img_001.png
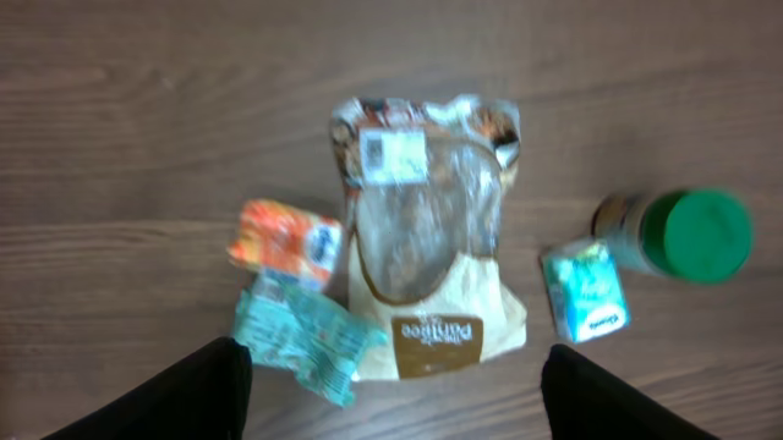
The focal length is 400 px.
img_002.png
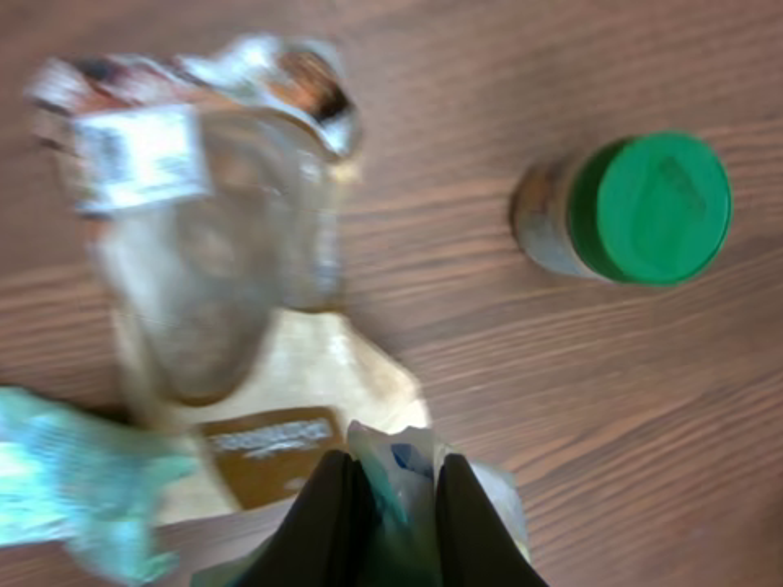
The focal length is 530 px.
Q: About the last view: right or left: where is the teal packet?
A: Left.
